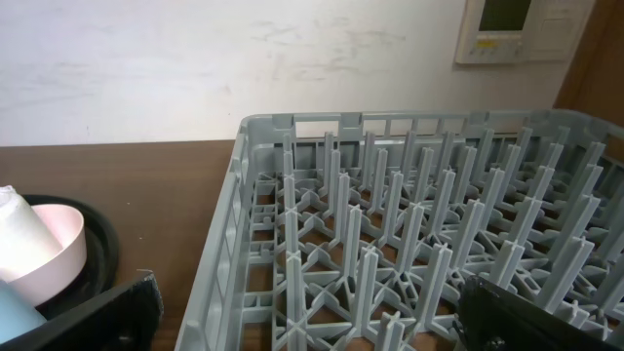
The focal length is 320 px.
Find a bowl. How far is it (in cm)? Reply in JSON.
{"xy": [42, 283], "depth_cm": 26.6}
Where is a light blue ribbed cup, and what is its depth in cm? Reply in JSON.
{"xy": [20, 317], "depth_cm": 25.2}
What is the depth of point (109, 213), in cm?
41.1
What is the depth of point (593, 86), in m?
0.56
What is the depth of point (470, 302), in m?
0.09
